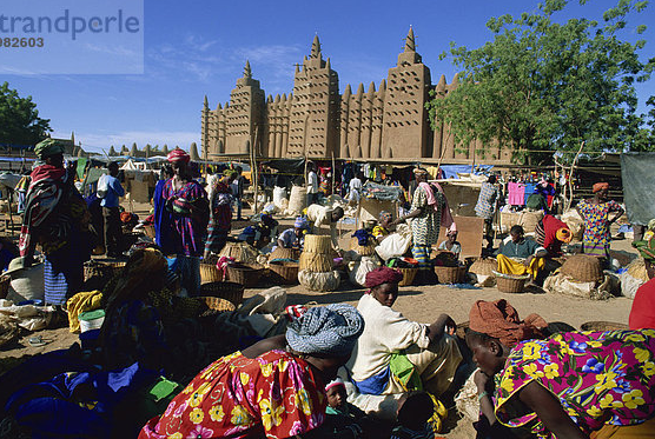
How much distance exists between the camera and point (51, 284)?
14.2ft

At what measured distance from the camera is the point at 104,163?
20.2m

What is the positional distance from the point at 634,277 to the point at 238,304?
581 centimetres

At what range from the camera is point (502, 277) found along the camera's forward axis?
21.5 ft

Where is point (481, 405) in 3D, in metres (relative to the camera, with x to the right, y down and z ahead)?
(0.94, 1.14, 2.63)

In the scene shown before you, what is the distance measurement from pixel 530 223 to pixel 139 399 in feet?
40.4

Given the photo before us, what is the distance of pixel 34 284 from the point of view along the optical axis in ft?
14.7

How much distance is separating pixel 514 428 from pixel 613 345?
0.87 meters

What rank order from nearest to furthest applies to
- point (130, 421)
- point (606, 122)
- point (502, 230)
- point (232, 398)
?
point (232, 398) → point (130, 421) → point (502, 230) → point (606, 122)

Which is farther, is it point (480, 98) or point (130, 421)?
point (480, 98)

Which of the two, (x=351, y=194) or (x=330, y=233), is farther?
(x=351, y=194)

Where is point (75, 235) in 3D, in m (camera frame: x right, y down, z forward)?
(-2.55, 0.17, 4.28)

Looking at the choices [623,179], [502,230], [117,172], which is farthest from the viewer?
[502,230]

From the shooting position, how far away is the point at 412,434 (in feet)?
7.21

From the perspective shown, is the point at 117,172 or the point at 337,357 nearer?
the point at 337,357

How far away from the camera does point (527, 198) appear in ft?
46.7

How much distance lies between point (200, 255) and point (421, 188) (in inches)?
132

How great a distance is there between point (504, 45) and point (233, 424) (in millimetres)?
22040

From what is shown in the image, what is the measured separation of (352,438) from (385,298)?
1.07 metres

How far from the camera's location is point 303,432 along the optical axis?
1624 millimetres

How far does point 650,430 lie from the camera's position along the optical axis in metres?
1.57

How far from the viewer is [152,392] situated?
2.27m

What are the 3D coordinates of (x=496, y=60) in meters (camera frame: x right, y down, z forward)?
(8.05, -7.58, 20.62)
